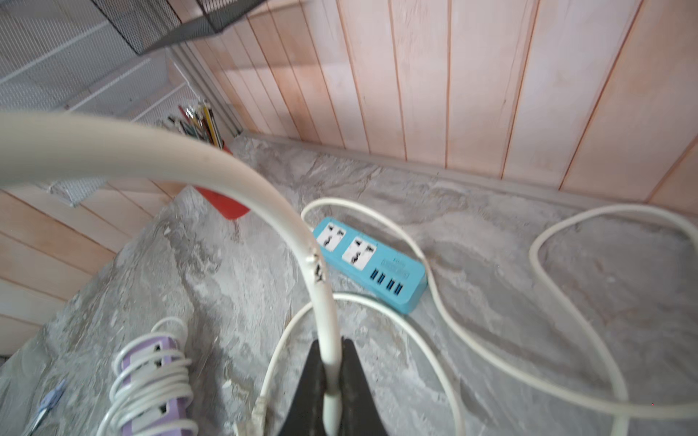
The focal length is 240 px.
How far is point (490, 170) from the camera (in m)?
0.359
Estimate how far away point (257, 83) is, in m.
0.563
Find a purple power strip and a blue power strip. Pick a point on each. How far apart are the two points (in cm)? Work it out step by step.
Purple power strip: at (171, 411), depth ≈ 26.4 cm
Blue power strip: at (389, 273), depth ≈ 28.1 cm
Offset in the image plane ≈ 27.5 cm
Depth offset = 28.1 - 26.4 = 1.7 cm
Straight-line distance = sqrt(offset in the image plane^2 + depth offset^2) = sqrt(27.5^2 + 1.7^2) = 27.6 cm
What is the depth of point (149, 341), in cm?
31.0
